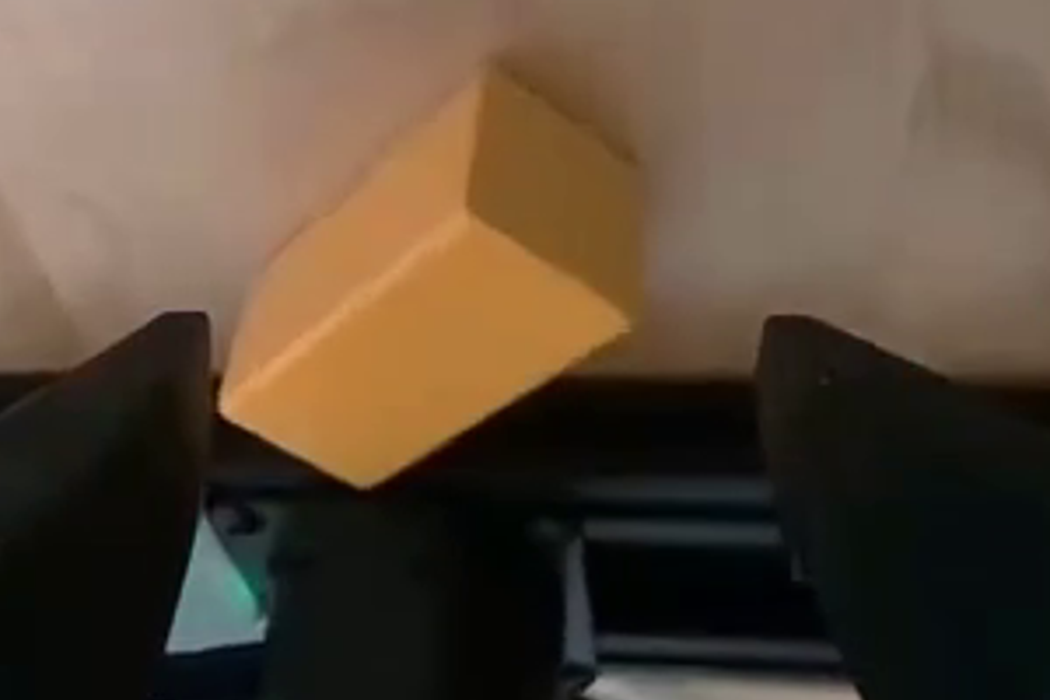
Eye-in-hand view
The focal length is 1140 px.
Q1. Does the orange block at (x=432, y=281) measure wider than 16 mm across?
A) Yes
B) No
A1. A

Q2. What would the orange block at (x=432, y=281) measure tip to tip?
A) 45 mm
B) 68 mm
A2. B

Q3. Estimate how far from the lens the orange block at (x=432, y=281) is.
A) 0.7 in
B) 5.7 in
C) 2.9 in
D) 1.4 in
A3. B

